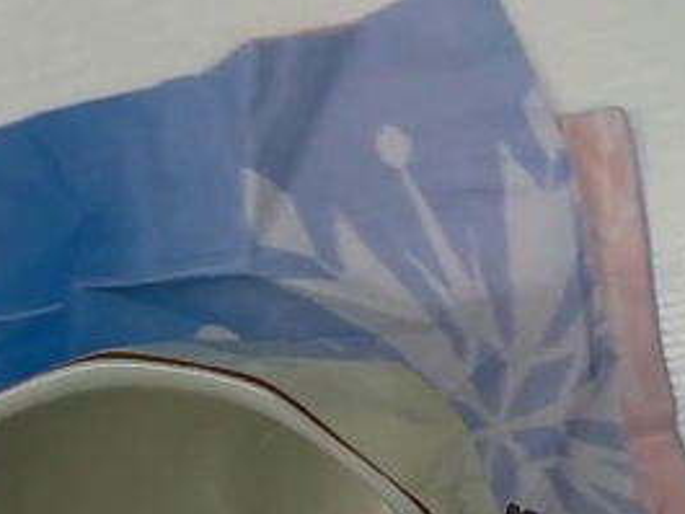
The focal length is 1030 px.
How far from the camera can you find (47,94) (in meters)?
0.286

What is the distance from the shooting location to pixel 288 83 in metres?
0.263

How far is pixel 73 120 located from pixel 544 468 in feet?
0.483

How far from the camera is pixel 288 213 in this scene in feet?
0.851

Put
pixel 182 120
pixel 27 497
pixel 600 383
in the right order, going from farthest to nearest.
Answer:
pixel 182 120
pixel 600 383
pixel 27 497

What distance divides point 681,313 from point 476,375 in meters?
0.054

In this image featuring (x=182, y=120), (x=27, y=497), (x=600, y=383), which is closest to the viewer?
(x=27, y=497)

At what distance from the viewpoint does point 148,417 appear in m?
0.172

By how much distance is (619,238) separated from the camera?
254 millimetres

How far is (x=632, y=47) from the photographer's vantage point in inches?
10.28

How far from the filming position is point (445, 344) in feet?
0.827

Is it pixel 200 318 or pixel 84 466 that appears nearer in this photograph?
pixel 84 466

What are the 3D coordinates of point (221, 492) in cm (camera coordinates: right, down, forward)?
(-2.2, 4.4, 19.1)

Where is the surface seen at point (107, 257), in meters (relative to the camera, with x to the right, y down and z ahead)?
(-0.057, 0.001, 0.266)

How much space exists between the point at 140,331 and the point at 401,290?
65 millimetres

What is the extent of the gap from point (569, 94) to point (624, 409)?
0.081 metres

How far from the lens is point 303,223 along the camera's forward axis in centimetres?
25.9

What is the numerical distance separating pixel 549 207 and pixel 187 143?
90mm

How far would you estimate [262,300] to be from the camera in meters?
0.258

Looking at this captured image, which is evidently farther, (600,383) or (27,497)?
(600,383)

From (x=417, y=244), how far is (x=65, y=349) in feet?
0.301

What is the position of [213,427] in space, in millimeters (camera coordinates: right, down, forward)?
(-23, 31, 187)
